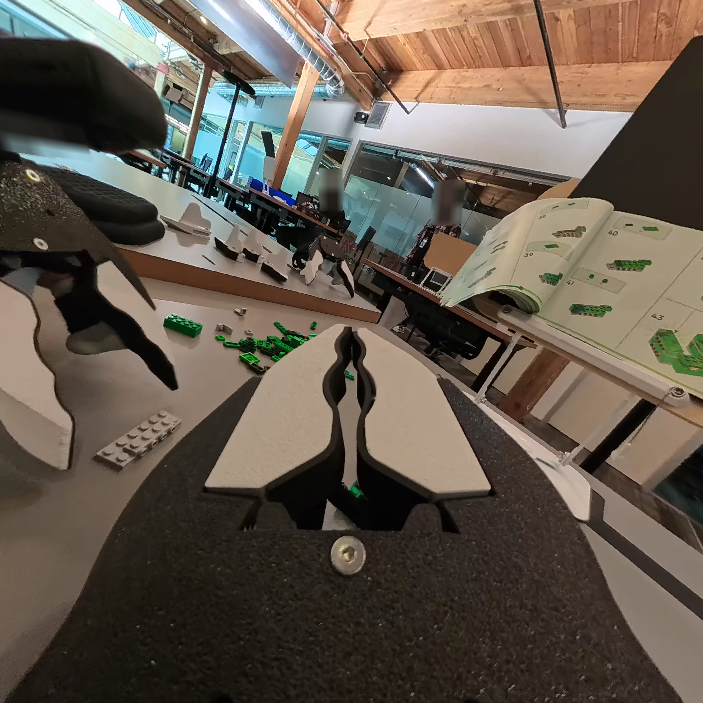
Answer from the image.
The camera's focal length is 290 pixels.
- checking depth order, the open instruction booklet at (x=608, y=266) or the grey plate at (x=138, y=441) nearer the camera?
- That would be the grey plate.
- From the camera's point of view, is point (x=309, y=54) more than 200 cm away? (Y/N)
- Y
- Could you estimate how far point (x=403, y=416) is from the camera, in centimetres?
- It's roughly 8.1 cm from the lens.
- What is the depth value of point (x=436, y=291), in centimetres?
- Approximately 204.8 cm.
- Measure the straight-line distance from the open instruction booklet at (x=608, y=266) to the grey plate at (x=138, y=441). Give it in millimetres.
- I get 521 mm.
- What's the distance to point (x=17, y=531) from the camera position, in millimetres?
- About 120 mm.
